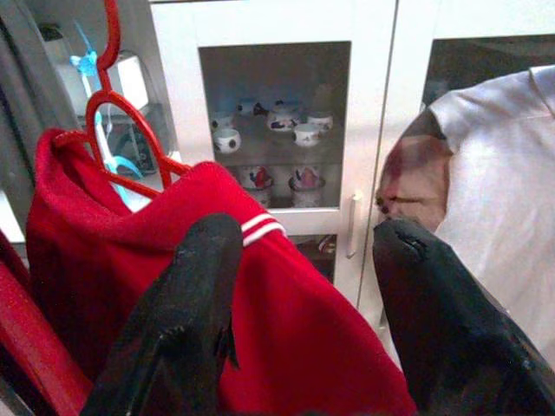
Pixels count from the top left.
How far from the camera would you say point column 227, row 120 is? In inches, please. 27.0
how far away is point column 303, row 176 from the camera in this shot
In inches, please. 30.4
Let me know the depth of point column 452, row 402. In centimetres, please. 6.4
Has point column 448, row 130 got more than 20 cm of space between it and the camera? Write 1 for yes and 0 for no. 1
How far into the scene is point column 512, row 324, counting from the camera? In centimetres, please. 6.2
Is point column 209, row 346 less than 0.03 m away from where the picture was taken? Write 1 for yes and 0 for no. 0
